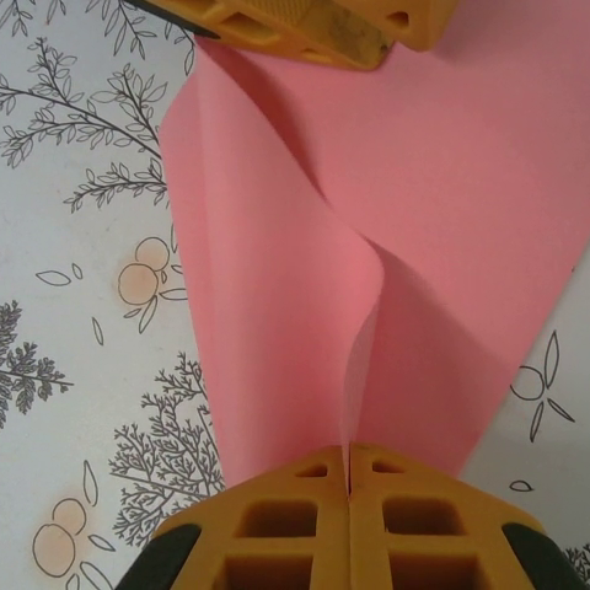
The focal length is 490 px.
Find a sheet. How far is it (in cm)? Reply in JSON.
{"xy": [444, 209], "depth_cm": 9.9}
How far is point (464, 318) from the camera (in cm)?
9.6
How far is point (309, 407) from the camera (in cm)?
9.9
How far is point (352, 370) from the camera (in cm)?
9.8
